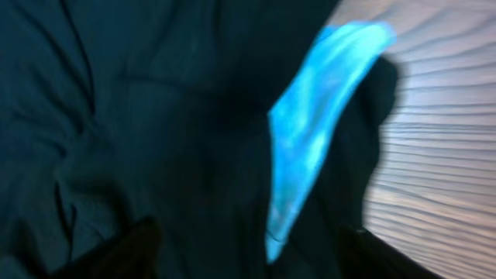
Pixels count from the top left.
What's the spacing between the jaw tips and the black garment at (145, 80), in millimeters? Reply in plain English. The gap between the jaw tips and the black garment at (145, 80) is about 135 millimeters.
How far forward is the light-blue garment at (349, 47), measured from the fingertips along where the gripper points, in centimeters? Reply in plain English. Projected onto the approach axis, the distance from the fingertips to the light-blue garment at (349, 47) comes to 8.6 centimeters.
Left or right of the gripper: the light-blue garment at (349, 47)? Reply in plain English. With the gripper as reference, the light-blue garment at (349, 47) sits to the right.
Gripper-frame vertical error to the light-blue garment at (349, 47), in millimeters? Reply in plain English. For the arm to point straight at the light-blue garment at (349, 47), its up/down shift in the gripper's own frame is 56 millimeters up.
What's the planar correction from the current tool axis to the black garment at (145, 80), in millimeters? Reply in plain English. To center the black garment at (145, 80) on the tool axis, the gripper moves 73 millimeters left and 31 millimeters up.
